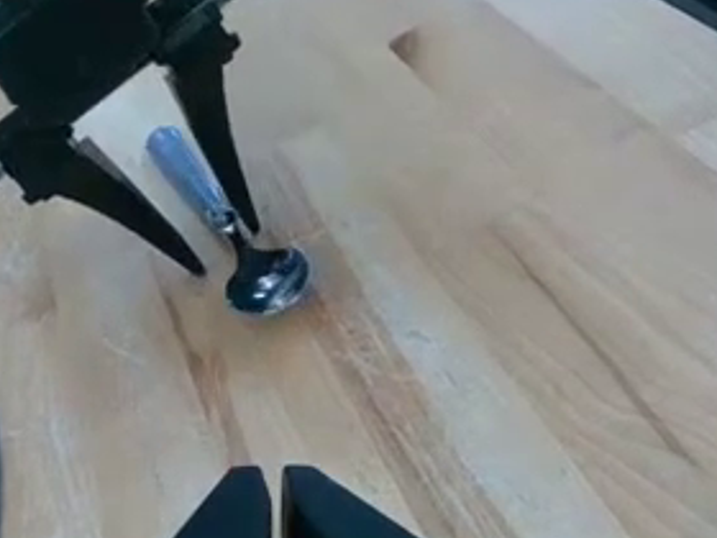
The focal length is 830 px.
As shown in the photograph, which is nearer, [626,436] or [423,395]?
[626,436]

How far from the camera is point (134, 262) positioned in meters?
0.349

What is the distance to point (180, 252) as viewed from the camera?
1.072 ft

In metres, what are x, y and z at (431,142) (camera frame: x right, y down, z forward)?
(0.026, -0.049, 0.346)

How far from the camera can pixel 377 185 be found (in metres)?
0.338

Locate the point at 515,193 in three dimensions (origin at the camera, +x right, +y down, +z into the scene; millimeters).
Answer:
(53, -26, 314)

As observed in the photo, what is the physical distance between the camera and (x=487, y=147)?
1.101 ft

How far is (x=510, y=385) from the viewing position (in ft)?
0.856

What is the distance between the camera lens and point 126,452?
279 mm

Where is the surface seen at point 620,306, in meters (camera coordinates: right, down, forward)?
(0.077, 0.012, 0.270)

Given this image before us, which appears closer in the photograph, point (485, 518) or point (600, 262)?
point (485, 518)

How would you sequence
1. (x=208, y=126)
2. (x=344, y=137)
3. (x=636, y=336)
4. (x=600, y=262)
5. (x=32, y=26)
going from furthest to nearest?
(x=344, y=137), (x=208, y=126), (x=600, y=262), (x=636, y=336), (x=32, y=26)

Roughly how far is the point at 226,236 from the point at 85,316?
0.068m

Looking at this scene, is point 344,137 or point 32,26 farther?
point 344,137

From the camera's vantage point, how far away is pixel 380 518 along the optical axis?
0.290 feet

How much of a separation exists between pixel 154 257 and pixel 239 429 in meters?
0.104

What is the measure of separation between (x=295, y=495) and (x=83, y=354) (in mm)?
246

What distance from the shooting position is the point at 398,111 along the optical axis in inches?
14.42

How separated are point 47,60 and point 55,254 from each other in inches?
5.83

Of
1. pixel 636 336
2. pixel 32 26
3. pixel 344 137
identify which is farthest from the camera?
pixel 344 137

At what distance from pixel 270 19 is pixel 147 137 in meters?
0.096

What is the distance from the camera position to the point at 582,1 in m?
0.379

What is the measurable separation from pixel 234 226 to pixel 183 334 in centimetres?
4.8
